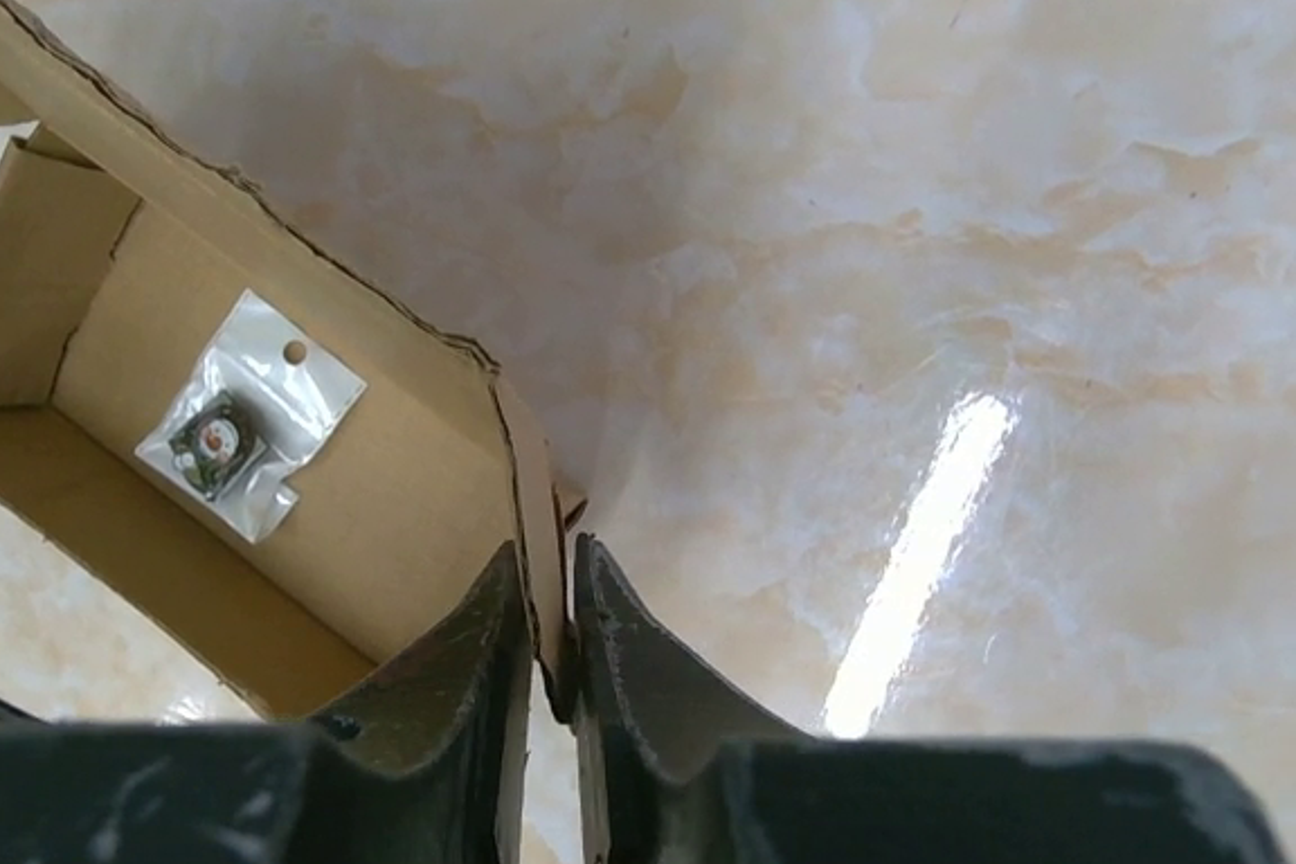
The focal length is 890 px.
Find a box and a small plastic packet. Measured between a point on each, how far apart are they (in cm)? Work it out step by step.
Box: pixel (113, 248), depth ≈ 28.3 cm
Small plastic packet: pixel (264, 401), depth ≈ 28.2 cm
Offset across the image ≈ 7.0 cm
Depth offset = 28.3 - 28.2 = 0.1 cm
Distance = sqrt(offset across the image^2 + depth offset^2) = sqrt(7.0^2 + 0.1^2) = 7.0 cm
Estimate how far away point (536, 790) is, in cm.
28.3
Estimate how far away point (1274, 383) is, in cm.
22.3
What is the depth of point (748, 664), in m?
0.26
